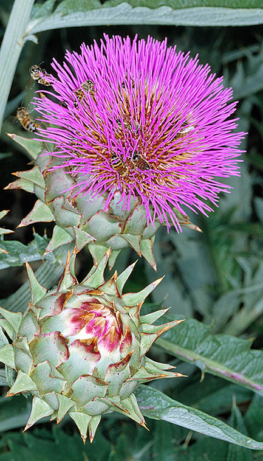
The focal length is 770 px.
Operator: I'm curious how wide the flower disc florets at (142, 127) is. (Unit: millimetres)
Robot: 89 mm
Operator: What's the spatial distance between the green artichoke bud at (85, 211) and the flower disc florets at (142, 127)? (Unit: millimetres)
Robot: 42 mm
